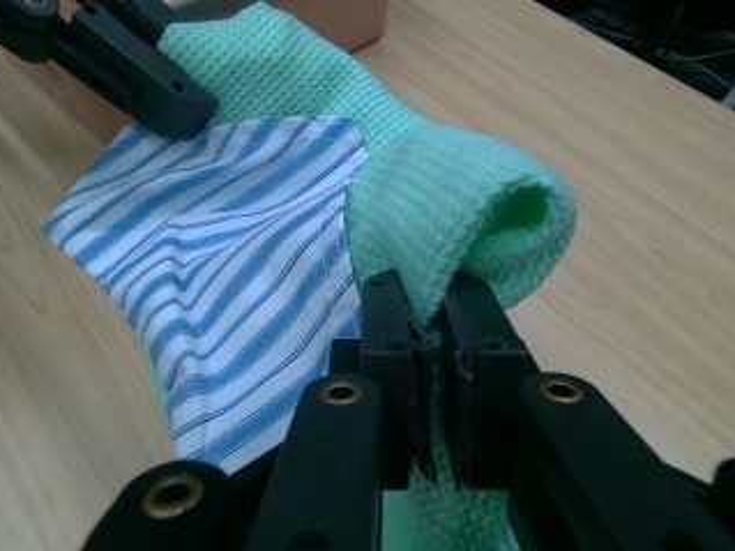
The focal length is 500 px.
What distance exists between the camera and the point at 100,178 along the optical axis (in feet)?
0.518

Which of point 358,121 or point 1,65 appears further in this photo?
point 1,65

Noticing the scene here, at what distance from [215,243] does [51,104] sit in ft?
0.910

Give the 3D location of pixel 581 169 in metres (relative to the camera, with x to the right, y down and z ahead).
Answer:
(0.148, -0.073, 0.340)

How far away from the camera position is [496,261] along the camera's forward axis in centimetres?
9.9

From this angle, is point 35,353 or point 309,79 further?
point 35,353

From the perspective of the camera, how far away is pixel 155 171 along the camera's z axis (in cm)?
15.8

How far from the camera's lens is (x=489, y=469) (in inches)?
2.92

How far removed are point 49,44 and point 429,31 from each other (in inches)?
14.00

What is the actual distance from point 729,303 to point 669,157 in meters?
0.122

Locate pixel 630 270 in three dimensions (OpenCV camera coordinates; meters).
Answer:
(0.156, -0.003, 0.293)

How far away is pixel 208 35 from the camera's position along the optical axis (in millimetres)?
145

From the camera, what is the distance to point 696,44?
5.476ft

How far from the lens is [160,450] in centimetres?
21.8

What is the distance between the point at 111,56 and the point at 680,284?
0.303 meters

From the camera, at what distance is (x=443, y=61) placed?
0.402m

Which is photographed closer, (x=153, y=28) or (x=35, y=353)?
(x=153, y=28)

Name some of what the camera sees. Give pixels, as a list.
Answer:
- blue-and-white striped cloth (226,287)
- green waffle-weave cloth (434,183)
